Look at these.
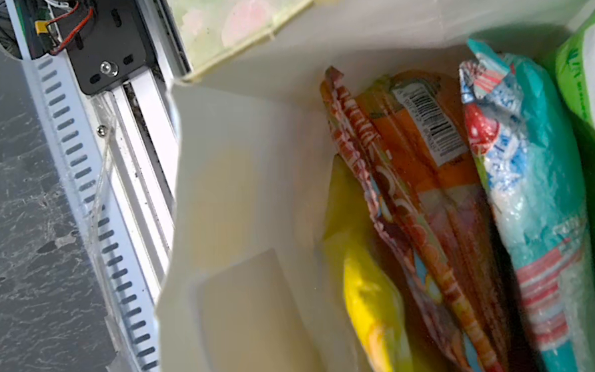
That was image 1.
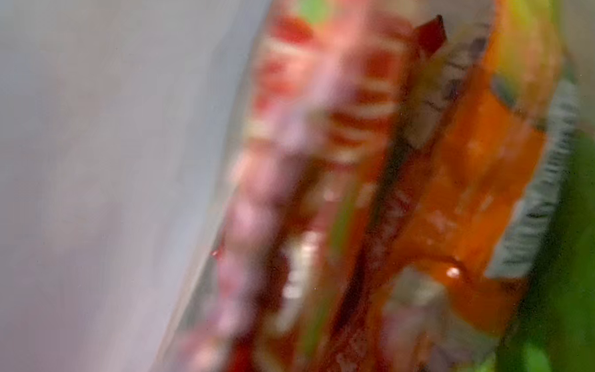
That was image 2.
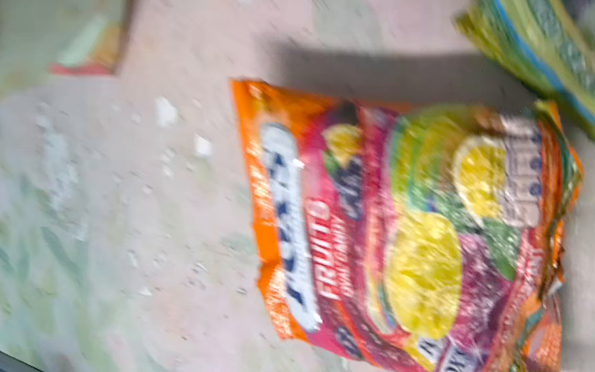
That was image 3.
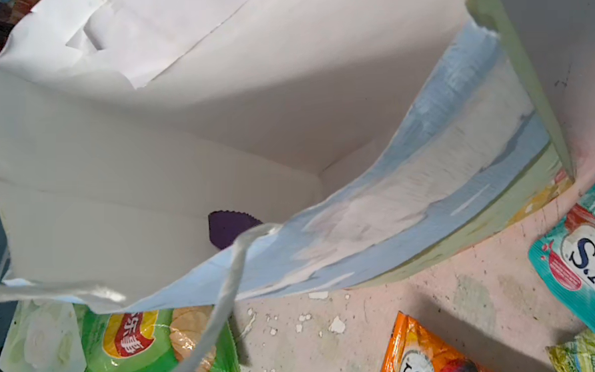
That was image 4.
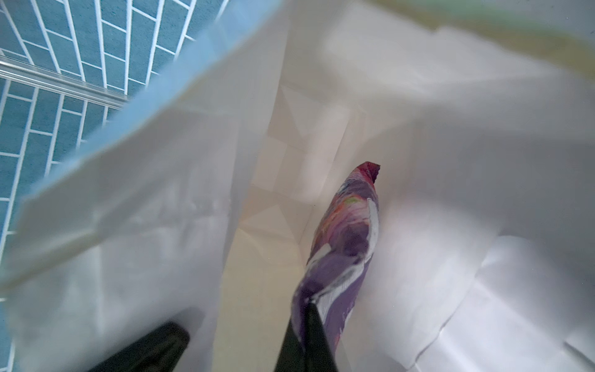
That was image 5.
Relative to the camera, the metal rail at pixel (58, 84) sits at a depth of 19.9 inches.
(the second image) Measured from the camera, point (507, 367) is 4.8 inches away.
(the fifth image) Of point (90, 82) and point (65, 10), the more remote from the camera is point (90, 82).
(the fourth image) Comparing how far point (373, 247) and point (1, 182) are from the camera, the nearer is point (373, 247).
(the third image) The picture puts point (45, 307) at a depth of 19.9 inches.
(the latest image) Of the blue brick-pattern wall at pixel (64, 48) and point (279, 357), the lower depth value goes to point (279, 357).
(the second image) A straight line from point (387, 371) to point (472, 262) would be 1.1 inches long.
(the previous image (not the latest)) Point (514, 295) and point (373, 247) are 8.1 inches apart.
